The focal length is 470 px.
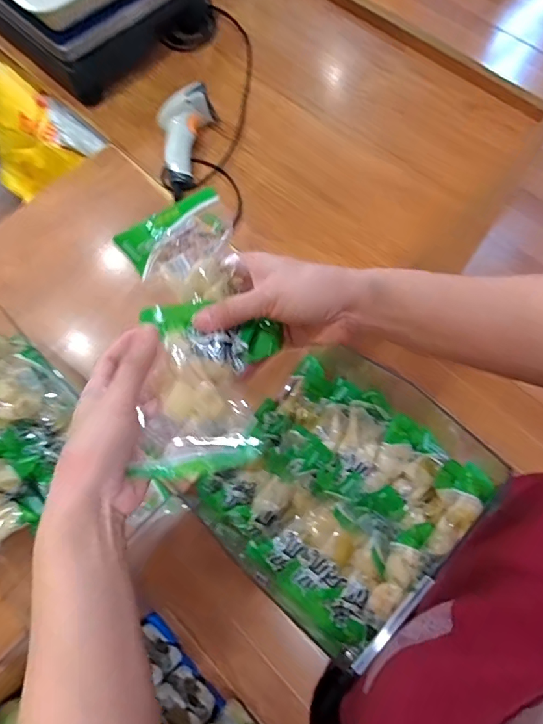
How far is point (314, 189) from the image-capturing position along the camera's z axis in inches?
27.35

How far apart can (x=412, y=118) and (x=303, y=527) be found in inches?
24.86

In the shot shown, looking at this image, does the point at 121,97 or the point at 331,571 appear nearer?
the point at 331,571

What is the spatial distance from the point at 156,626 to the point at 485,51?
238.3cm

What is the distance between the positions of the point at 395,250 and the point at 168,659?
37.75 inches

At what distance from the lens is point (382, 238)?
0.66m

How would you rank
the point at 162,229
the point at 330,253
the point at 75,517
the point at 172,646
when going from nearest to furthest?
the point at 75,517 → the point at 162,229 → the point at 330,253 → the point at 172,646

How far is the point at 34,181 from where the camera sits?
3.228 feet

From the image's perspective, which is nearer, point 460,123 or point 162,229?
point 162,229

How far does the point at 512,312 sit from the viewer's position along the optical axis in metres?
0.30

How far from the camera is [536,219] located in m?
1.51

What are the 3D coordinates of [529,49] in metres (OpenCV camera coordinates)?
(1.016, -1.231, 1.854)

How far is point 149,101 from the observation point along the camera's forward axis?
77.7 centimetres

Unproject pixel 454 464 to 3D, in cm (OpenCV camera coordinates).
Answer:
(17.1, 9.6, 44.1)

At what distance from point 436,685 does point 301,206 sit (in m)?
0.61

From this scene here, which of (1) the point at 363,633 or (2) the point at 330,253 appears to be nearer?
(1) the point at 363,633

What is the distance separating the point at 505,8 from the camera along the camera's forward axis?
6.402 ft

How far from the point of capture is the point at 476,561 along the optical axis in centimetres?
26.2

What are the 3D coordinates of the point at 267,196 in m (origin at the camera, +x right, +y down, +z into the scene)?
(-0.006, -0.245, 0.695)

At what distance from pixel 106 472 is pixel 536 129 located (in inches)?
30.78

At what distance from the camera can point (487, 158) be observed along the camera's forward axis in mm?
694

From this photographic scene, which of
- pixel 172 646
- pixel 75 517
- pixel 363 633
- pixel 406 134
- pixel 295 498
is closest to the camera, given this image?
pixel 75 517

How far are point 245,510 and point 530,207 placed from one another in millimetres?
1491
